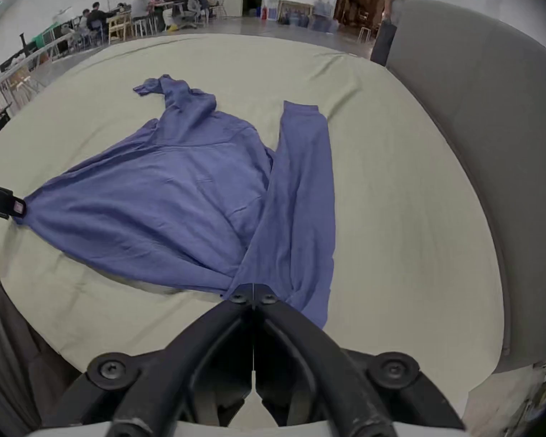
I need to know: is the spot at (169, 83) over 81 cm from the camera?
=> No
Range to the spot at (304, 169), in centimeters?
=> 31.8 cm
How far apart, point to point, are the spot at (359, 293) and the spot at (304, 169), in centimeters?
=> 20.1 cm
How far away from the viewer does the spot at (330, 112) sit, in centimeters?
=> 43.8 cm
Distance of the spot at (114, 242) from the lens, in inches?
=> 8.5 in
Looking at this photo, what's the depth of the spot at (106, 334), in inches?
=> 6.4 in
